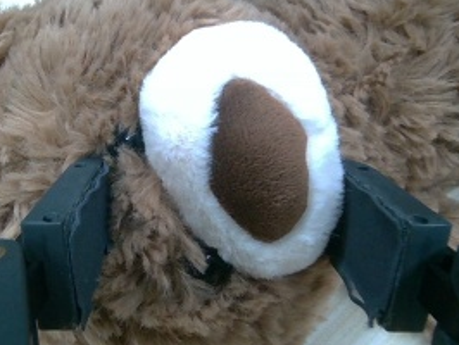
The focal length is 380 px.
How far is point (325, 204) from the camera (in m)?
0.085
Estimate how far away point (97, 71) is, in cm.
9.2
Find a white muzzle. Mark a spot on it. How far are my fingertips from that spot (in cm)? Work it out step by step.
Where the fingertips would meet: pixel (218, 190), depth: about 11.4 cm
White muzzle: pixel (235, 131), depth: about 8.1 cm
Forward = object depth - fingertip depth = 8.1 - 11.4 = -3.3 cm
Right of the fingertips: about 0.1 cm
Down from the fingertips: about -1.5 cm
Straight-line distance = sqrt(forward^2 + right^2 + down^2) = sqrt((-3.3)^2 + 0.1^2 + (-1.5)^2) = 3.6 cm
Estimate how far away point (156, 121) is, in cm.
8.4
